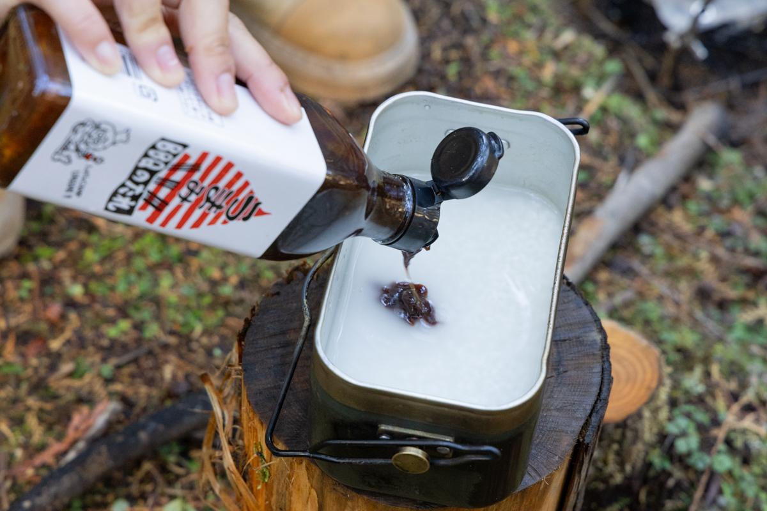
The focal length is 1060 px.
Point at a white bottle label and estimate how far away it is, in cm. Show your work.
Position in the image: (174, 161)
Edges: (47, 135), (317, 188)
Apparent size = √((317 - 47)² + (188 - 135)²) = 275 px
True size ≈ 11.3 cm
Depth = focal length × true size / apparent size = 1060 × 11.3 / 275 = 43.6 cm
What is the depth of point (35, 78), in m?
0.404
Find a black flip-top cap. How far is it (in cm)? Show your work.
Position in the image: (464, 162)
Edges: (437, 191), (493, 133)
Apparent size = √((493 - 437)² + (191 - 133)²) = 81 px
True size ≈ 3.9 cm
Depth = focal length × true size / apparent size = 1060 × 3.9 / 81 = 51.0 cm
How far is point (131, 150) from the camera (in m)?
0.426
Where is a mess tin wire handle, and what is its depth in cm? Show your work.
Position in the image: (319, 446)
Edges: (289, 370), (491, 460)
Apparent size = √((491 - 289)² + (460 - 370)²) = 221 px
True size ≈ 9.7 cm
Depth = focal length × true size / apparent size = 1060 × 9.7 / 221 = 46.5 cm
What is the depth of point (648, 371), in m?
0.737
